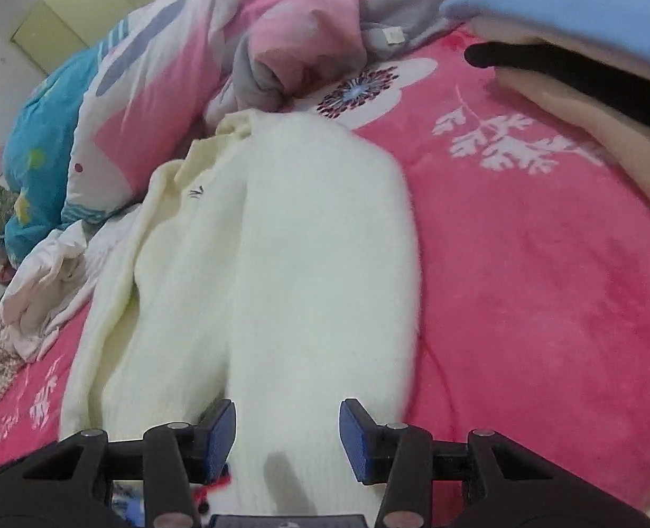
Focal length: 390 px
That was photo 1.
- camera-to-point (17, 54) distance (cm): 156.1
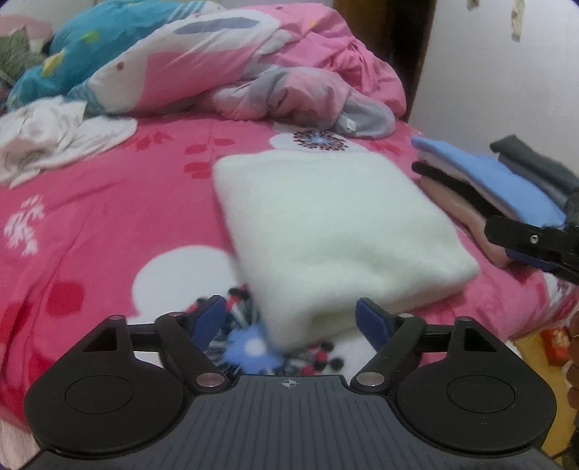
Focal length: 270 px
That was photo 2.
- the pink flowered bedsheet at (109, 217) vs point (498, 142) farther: point (498, 142)
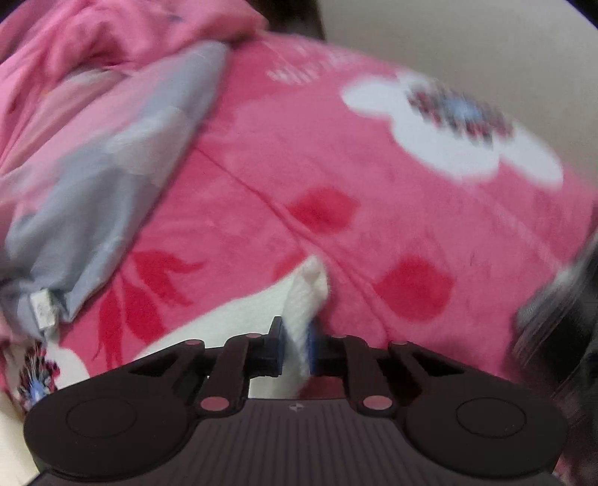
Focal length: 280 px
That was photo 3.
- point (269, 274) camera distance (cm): 19.2
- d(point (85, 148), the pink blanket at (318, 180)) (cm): 23.1
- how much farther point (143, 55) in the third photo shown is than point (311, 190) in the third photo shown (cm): 11.8
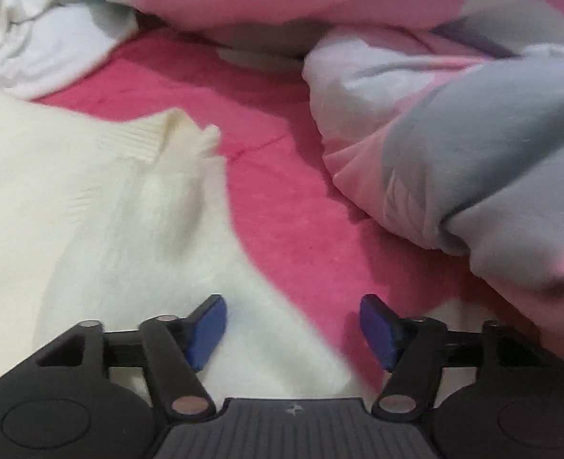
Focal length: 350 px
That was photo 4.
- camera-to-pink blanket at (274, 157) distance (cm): 23.2
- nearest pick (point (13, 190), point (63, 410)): point (63, 410)
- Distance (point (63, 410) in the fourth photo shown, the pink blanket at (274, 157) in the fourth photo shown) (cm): 20.2
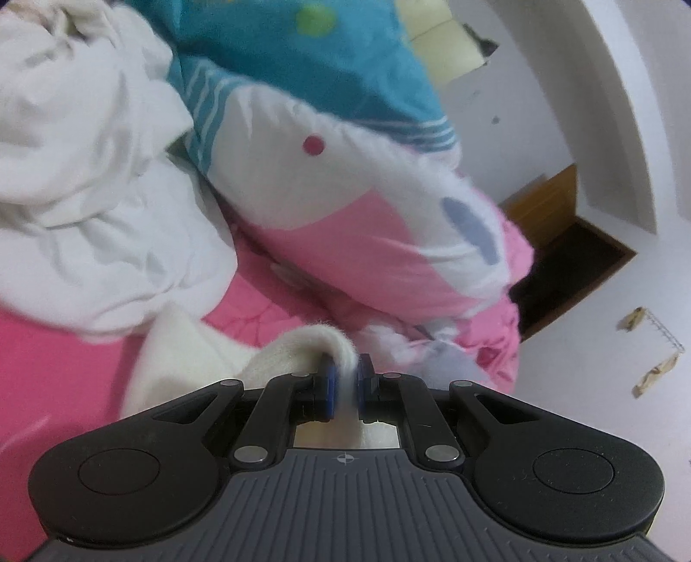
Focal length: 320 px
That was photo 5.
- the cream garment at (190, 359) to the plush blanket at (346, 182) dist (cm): 21.6
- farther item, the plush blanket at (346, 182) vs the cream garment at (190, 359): plush blanket
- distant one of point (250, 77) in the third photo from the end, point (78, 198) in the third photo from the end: point (250, 77) in the third photo from the end
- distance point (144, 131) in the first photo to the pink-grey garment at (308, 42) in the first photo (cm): 34.0
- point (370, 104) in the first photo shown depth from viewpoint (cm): 46.3
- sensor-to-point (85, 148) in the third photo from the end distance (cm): 20.3
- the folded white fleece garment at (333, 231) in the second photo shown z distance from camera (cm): 20.9
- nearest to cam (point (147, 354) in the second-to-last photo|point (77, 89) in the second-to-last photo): point (147, 354) in the second-to-last photo
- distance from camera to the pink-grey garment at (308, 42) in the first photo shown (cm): 50.4
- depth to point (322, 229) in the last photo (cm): 34.7
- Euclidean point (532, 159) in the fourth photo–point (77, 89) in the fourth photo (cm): 32.8
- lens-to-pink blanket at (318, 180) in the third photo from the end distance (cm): 22.2
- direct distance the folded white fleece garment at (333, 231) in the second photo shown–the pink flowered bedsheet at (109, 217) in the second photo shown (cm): 25.8
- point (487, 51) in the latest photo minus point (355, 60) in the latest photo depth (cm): 107.7
